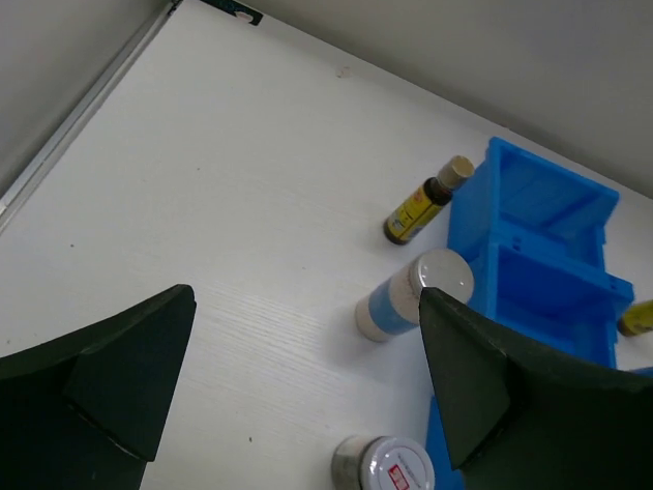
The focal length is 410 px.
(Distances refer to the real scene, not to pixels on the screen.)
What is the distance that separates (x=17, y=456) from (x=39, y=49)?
0.498 metres

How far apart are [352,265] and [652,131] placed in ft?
1.904

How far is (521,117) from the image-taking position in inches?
28.33

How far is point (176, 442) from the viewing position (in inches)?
14.67

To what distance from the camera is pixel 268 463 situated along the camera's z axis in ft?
1.279

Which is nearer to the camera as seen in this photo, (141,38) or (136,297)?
(136,297)

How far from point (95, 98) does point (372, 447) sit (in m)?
0.509

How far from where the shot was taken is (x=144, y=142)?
489 mm

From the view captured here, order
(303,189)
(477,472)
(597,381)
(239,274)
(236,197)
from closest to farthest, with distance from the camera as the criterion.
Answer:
1. (597,381)
2. (477,472)
3. (239,274)
4. (236,197)
5. (303,189)

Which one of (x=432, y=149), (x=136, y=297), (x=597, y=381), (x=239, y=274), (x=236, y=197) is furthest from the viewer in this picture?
(x=432, y=149)

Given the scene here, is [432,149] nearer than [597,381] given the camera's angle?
No

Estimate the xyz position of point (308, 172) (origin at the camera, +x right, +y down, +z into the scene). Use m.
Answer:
(-0.024, -0.097, 0.547)

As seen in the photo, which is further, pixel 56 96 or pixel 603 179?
pixel 603 179

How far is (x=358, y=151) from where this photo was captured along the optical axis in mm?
591

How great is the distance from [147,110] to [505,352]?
536mm

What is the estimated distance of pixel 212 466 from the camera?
1.228 ft

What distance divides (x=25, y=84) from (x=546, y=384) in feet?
1.758

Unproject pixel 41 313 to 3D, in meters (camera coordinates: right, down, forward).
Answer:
(-0.274, 0.066, 0.381)

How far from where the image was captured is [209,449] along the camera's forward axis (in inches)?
14.92

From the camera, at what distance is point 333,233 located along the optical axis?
51.9 centimetres

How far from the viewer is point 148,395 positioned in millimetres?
111

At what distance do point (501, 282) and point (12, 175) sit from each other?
0.588 meters

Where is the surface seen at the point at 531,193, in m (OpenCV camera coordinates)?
(0.292, -0.074, 0.582)
